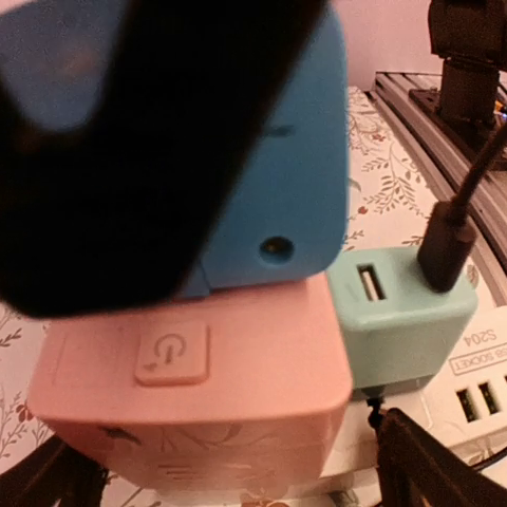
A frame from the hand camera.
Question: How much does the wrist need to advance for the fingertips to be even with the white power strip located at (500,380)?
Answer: Projected onto the approach axis, the distance from the fingertips to the white power strip located at (500,380) comes to 0.8 cm.

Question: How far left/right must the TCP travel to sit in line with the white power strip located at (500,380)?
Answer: The left/right gap between the gripper fingers and the white power strip located at (500,380) measures 9.2 cm right.

